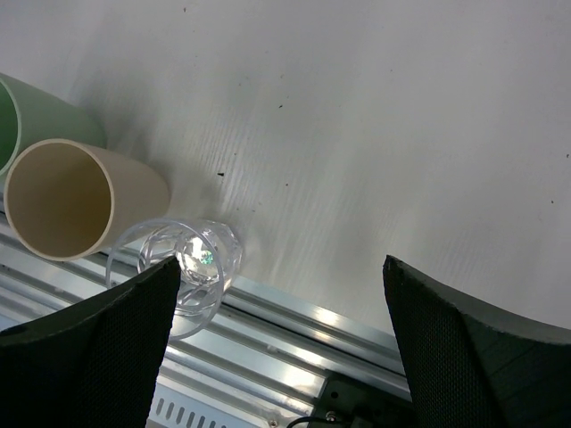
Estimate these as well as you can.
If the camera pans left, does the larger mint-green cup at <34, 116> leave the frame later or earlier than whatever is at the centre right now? Later
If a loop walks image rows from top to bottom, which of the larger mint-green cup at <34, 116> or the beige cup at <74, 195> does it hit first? The larger mint-green cup
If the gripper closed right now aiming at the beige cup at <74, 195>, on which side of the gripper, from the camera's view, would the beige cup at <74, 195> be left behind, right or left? Left
